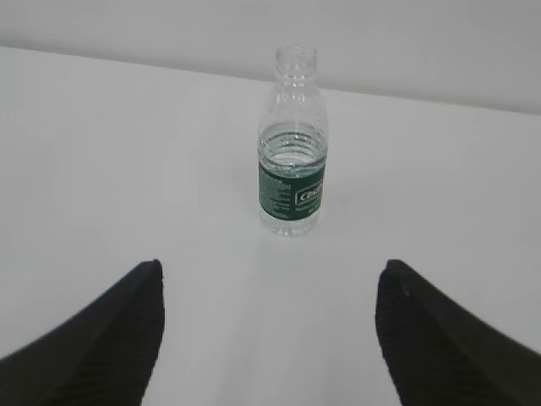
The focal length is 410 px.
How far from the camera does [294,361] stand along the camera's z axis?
0.311 meters

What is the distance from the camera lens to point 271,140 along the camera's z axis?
32.6 centimetres

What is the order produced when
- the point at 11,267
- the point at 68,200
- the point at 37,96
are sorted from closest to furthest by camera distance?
the point at 11,267 → the point at 68,200 → the point at 37,96

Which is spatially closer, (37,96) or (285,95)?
(285,95)

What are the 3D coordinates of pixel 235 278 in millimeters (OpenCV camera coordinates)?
(-32, 80, 362)

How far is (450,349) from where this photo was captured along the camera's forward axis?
0.079m

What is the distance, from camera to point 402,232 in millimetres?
401

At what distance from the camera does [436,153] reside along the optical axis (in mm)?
484

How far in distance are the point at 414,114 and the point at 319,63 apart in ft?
0.478

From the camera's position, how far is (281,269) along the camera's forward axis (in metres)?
0.369

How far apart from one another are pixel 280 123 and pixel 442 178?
230mm

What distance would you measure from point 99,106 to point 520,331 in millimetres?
508

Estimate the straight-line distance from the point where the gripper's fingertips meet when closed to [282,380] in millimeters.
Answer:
214

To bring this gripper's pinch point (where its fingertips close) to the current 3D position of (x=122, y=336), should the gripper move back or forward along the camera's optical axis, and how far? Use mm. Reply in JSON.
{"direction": "back", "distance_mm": 33}

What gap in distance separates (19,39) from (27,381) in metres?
0.715

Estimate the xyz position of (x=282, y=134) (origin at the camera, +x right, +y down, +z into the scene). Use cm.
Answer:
(0.8, -4.1, 32.0)

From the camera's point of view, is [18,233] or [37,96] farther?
[37,96]

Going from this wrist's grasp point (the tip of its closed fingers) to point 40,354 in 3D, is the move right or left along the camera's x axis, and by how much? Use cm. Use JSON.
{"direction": "left", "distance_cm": 3.9}

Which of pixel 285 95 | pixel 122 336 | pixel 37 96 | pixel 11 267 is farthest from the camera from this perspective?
pixel 37 96

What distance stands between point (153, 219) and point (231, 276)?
10.1 cm

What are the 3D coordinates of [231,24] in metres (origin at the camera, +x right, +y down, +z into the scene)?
(-0.055, -0.218, 0.558)

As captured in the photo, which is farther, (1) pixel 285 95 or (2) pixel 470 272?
(2) pixel 470 272

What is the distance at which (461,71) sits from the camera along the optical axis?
0.548 metres

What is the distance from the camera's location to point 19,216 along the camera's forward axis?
0.402 metres

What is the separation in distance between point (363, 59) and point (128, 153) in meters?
0.328

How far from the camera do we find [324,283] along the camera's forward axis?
360 mm

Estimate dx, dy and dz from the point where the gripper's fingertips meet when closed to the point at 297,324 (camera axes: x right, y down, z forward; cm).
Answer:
(2.1, 8.4, 21.2)
